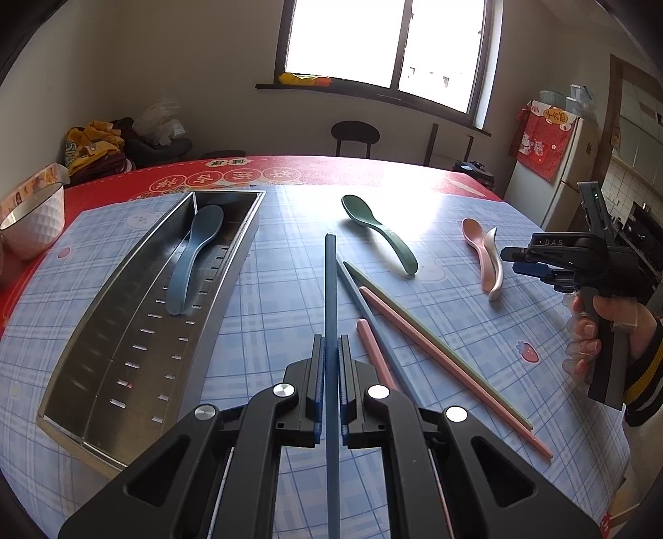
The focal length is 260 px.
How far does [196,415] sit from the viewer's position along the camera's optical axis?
0.204ft

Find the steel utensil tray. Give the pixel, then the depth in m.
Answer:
[124,365], 0.129 m

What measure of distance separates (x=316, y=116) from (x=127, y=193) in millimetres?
1037

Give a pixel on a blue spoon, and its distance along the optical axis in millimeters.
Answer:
(193, 257), 198 millimeters

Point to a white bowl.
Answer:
(35, 226)

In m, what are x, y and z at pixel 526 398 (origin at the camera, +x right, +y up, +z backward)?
(0.161, -0.100, -0.144)

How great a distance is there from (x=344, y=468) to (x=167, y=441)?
0.10 metres

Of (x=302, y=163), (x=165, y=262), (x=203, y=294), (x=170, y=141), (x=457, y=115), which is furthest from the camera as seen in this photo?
(x=457, y=115)

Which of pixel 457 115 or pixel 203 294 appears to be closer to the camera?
pixel 203 294

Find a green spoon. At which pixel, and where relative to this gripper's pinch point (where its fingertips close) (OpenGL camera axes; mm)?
(381, 232), offset (58, 82, -143)

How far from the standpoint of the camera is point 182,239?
0.25 m

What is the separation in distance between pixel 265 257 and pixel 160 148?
2.992ft

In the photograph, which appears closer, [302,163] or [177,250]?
[177,250]

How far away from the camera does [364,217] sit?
0.31 m

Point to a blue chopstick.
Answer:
[330, 290]

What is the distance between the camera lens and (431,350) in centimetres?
17.3

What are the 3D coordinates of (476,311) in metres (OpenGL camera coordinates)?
(0.144, -0.035, -0.218)

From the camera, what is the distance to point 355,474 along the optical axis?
0.352ft

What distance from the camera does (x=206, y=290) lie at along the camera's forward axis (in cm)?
19.7

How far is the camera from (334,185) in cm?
42.1

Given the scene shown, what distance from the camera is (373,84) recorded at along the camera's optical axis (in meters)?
1.14

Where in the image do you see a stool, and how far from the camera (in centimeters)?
(354, 135), 113.5 centimeters

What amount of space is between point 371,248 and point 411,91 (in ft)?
5.06
